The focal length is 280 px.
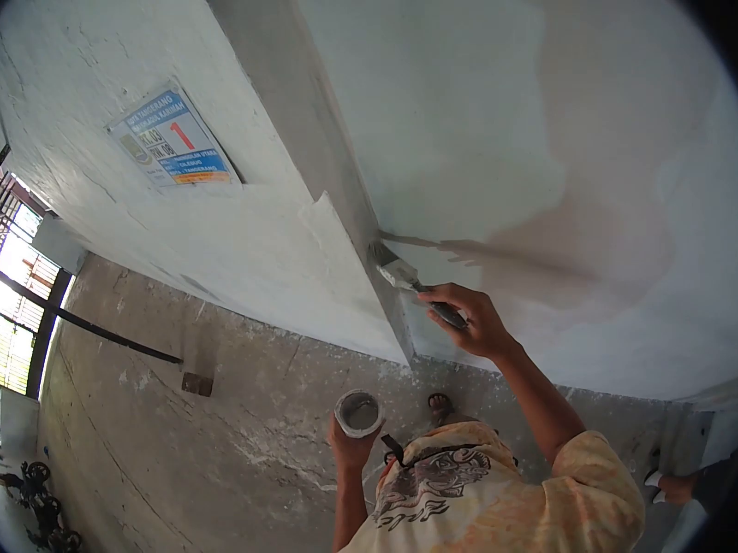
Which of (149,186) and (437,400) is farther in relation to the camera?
(437,400)

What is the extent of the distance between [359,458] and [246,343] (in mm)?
1642

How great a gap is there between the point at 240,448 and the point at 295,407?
53.8cm

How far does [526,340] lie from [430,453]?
393 millimetres

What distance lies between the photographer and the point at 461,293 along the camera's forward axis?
40.2 cm

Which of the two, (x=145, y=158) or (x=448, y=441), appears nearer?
(x=145, y=158)

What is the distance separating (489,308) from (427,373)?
4.049ft

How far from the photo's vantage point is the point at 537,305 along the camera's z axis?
555 mm

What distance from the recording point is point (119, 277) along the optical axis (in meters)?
2.644

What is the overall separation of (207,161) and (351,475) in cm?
59.8

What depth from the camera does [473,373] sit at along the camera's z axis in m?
1.449

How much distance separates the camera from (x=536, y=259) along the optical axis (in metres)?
0.448

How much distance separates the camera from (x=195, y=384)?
1.602 m

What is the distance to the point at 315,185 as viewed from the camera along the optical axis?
1.011 feet

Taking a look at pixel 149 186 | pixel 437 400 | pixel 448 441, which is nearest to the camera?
pixel 149 186

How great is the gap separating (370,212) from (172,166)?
1.103ft

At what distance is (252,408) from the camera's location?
1.655 metres

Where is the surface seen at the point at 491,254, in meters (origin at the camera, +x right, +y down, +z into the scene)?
(0.220, -0.039, 0.474)

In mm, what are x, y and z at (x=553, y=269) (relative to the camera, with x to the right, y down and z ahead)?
(363, -15, 471)

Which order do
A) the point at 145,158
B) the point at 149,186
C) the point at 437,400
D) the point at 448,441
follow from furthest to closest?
1. the point at 437,400
2. the point at 448,441
3. the point at 149,186
4. the point at 145,158

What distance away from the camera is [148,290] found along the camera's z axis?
2378 millimetres

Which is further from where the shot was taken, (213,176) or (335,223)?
(335,223)

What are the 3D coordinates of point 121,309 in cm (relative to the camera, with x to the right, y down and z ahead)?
(-292.2, 39.8, 240.7)
